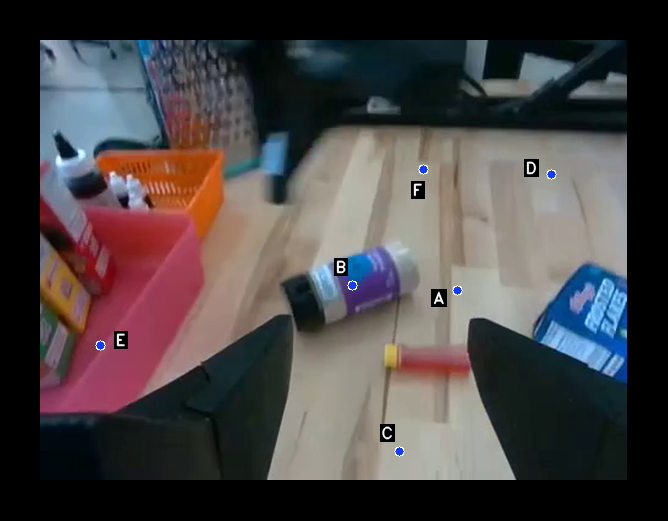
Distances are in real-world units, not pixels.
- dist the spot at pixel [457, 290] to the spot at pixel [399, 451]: 15.3 cm
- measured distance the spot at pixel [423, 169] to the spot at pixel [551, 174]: 15.2 cm
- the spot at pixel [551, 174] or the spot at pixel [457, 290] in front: the spot at pixel [457, 290]
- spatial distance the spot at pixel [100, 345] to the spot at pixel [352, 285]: 22.2 cm
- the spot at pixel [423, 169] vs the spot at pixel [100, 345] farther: the spot at pixel [423, 169]
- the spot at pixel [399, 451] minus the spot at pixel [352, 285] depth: -5.4 cm
